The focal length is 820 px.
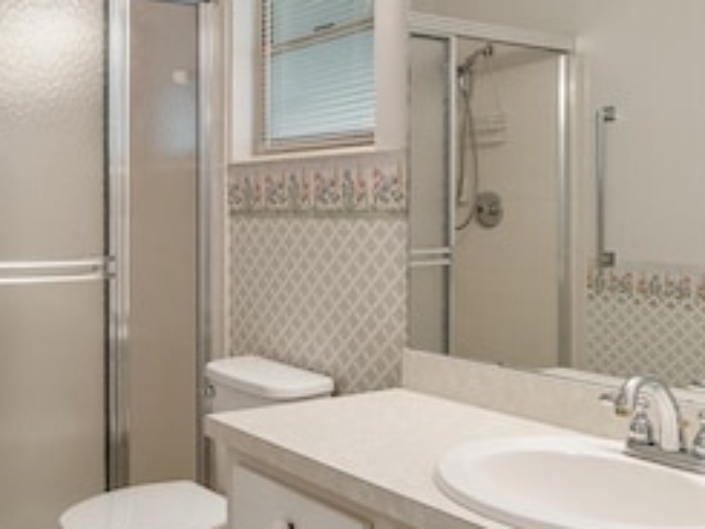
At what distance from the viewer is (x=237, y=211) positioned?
268 centimetres

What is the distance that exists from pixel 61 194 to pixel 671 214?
1631mm

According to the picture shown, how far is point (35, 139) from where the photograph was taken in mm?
2345

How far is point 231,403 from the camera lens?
8.03 ft

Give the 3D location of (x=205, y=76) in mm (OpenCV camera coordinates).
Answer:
(-500, -637, 2710)

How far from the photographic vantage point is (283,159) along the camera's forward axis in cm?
248

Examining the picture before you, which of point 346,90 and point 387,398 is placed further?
point 346,90

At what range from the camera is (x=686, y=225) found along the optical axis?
5.46ft

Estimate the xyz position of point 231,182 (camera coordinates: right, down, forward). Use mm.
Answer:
(-408, -272, 2691)

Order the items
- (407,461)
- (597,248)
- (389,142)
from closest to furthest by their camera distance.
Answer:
(407,461) → (597,248) → (389,142)

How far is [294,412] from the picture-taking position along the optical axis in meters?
1.75

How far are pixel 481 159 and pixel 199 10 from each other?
4.01 ft

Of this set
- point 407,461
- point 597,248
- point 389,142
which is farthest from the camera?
point 389,142

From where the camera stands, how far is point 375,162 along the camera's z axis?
2.21m

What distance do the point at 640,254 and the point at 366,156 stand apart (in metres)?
0.75

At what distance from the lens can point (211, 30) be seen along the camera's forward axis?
2696 mm

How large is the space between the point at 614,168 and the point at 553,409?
1.61 ft

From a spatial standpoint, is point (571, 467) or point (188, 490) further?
point (188, 490)

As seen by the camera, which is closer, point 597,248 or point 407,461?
point 407,461

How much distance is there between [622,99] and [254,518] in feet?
3.48

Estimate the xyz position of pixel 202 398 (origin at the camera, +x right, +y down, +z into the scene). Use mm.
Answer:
(-513, 446, 2752)

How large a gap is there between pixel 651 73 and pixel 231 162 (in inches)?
54.1

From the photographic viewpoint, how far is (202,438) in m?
2.80
